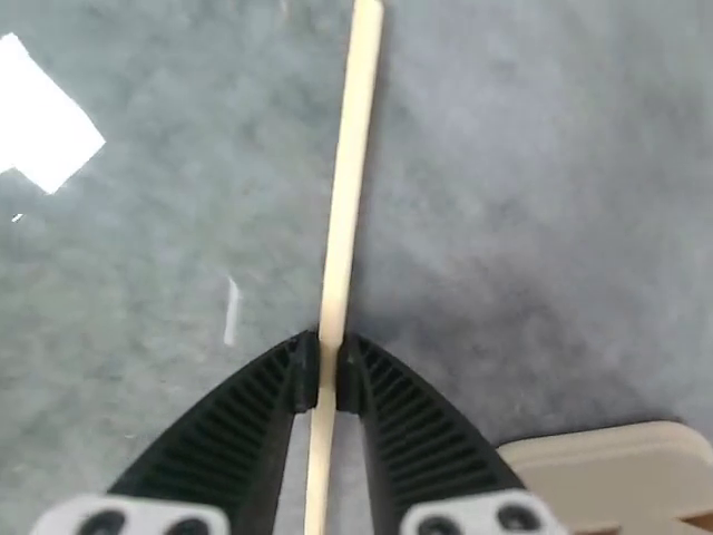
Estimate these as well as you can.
From where the picture was taken, the chopstick near (351, 167) is about 4.2 in away.
The camera is separated from the white scrap near (39, 134) by 4.0 in.
As far as I can tell, the spot at (574, 219) is 4.6 in from the camera.
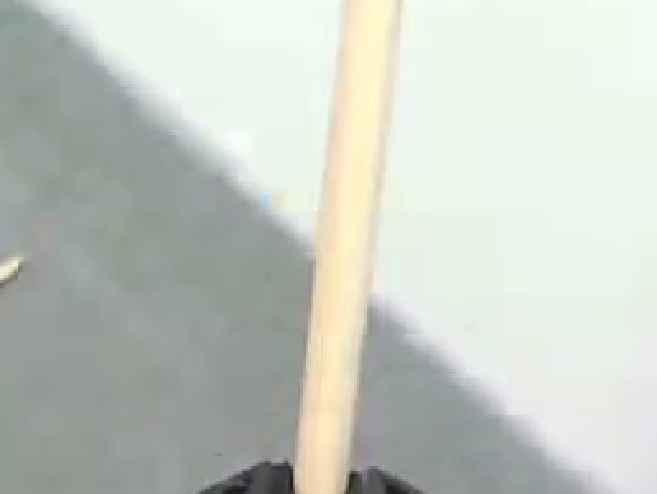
From where the picture was taken, the spot at (390, 418) is about 19.8 in away.
The camera is separated from the spot at (131, 161) by 21.0 in.
As far as I can tell, the spot at (497, 11) is 17.2 in from the camera.
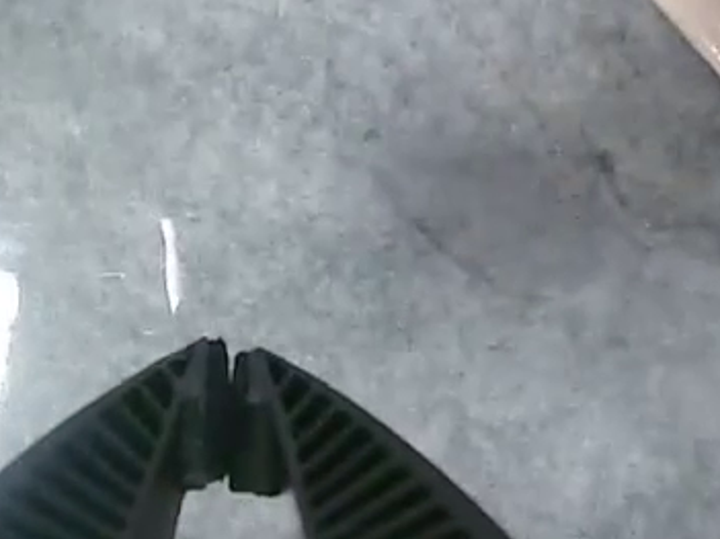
From where the picture was taken, the spot at (134, 419) is about 4.4 in away.
The camera is separated from the spot at (622, 392) by 7.0 in.
As far as I can tell, the spot at (323, 490) is 4.1 in from the camera.
